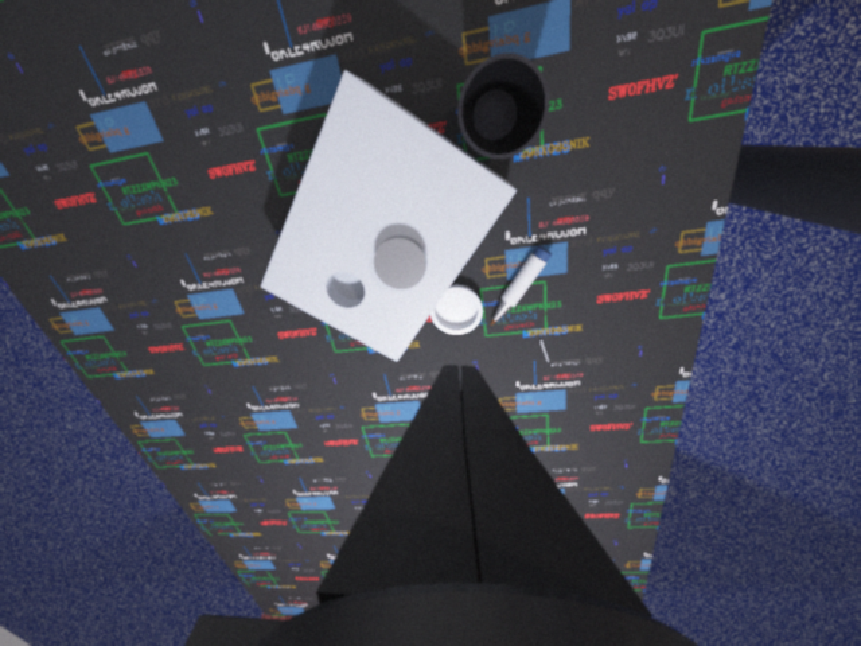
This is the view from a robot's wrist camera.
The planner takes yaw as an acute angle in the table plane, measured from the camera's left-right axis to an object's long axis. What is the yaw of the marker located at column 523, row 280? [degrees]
62
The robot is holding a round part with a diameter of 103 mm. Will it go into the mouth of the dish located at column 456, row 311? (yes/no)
no
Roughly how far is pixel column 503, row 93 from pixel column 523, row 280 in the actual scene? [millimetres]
177
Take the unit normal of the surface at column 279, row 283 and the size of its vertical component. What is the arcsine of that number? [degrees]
90
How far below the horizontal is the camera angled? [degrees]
61
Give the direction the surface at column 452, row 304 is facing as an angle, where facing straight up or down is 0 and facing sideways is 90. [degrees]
0
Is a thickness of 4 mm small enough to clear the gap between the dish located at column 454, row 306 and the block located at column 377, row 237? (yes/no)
yes
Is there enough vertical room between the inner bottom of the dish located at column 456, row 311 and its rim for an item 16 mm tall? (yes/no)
no
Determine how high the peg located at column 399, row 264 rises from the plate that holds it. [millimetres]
11
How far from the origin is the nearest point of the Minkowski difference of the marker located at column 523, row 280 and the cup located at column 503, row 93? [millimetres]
107
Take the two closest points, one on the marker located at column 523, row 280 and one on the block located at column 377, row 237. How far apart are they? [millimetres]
65
